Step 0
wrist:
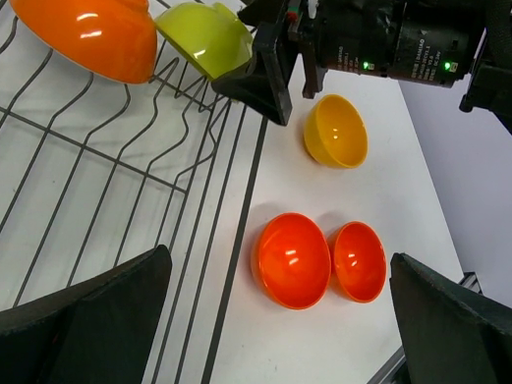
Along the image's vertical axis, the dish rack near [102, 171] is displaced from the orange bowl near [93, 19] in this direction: down.
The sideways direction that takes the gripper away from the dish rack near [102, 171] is right.
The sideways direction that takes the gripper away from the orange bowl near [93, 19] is right.
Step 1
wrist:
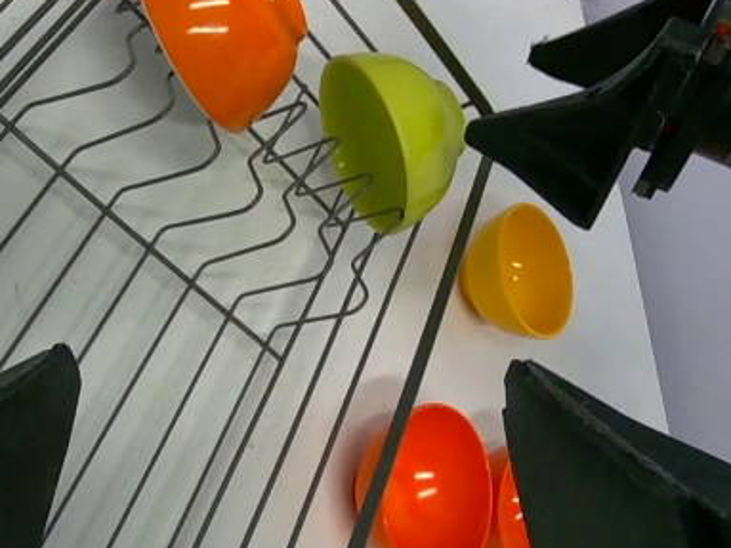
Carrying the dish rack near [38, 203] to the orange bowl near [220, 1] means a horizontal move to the right in the frame.
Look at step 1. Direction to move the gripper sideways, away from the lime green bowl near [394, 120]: left.
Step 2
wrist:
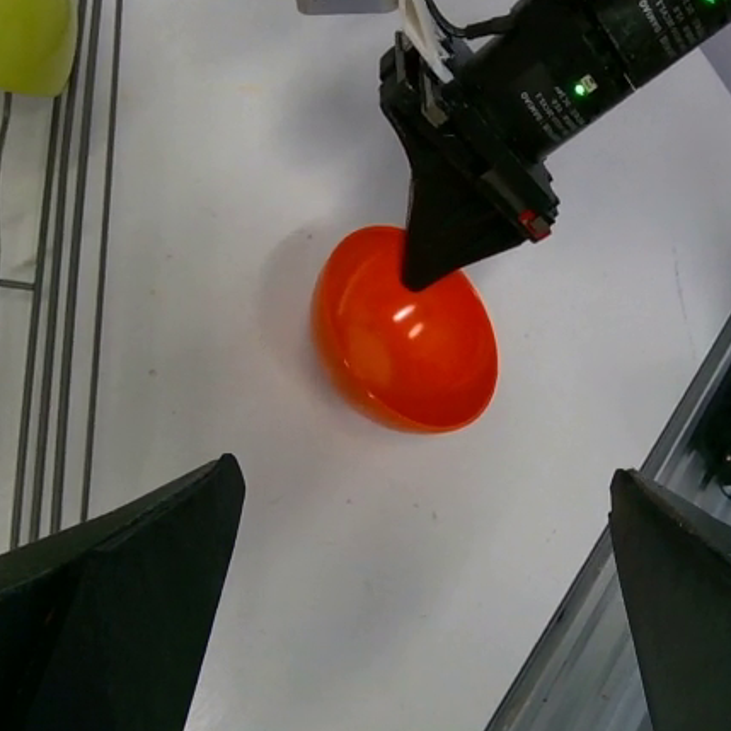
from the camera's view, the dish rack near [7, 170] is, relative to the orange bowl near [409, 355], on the left.
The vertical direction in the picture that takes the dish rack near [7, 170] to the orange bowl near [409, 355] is down.
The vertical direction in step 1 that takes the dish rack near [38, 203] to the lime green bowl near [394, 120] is up.
